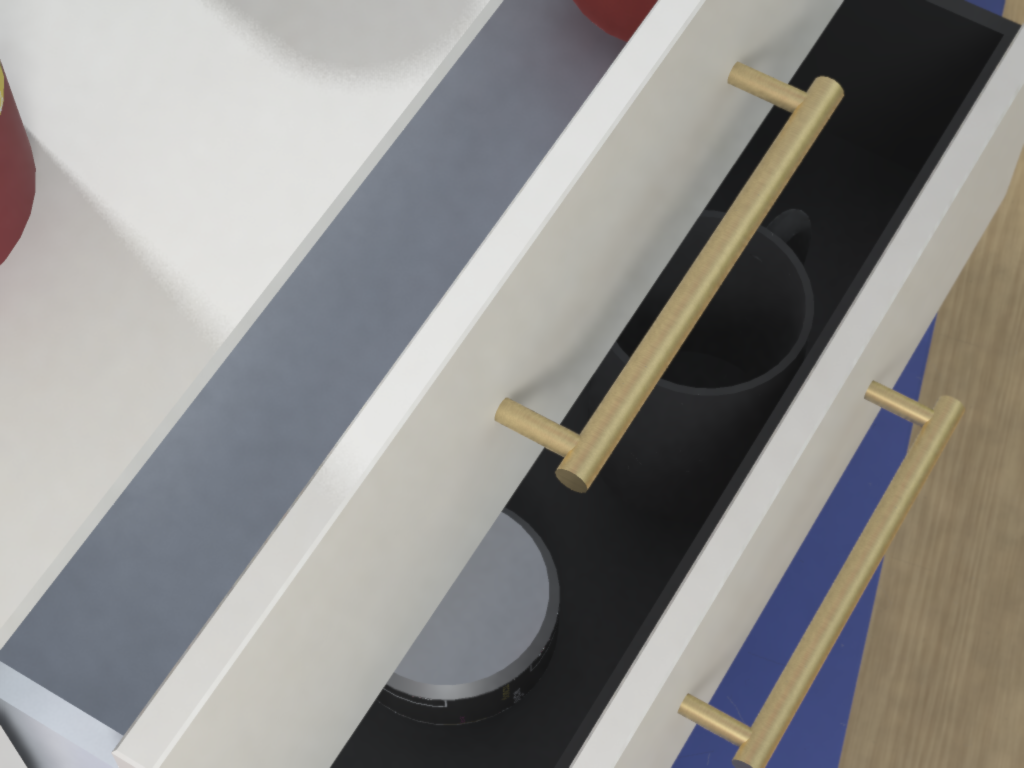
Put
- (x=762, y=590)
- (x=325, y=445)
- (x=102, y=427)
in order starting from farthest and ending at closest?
(x=762, y=590)
(x=325, y=445)
(x=102, y=427)

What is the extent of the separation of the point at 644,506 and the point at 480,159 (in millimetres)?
169

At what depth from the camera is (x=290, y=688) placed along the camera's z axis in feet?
1.815

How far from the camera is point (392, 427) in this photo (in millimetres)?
533

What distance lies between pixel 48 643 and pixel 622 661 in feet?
0.612

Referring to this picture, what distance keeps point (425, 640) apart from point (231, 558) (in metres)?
0.126

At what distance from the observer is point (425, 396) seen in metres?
0.540

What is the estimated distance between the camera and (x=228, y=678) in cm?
50.4

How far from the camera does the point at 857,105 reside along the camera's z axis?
897mm

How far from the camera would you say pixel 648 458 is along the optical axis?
0.789 metres

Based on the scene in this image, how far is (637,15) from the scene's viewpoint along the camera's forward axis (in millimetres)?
724

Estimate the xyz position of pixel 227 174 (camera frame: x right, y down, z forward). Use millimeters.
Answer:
(-78, -57, 561)

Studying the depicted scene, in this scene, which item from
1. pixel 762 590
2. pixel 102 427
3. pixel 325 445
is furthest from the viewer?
pixel 762 590

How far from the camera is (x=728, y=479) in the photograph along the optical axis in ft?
2.621

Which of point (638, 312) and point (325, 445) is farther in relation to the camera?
point (638, 312)

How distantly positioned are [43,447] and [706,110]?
0.256 meters

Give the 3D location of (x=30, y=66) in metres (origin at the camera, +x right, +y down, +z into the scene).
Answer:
(-0.136, -0.090, 0.580)

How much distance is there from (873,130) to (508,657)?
30.3 cm

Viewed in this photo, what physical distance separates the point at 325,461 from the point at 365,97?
4.34 inches

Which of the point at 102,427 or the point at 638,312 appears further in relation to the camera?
the point at 638,312

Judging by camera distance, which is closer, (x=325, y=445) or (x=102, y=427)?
(x=102, y=427)

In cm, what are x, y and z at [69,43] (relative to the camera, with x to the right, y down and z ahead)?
(-12.6, -9.7, 58.4)

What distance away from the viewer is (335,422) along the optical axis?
685mm
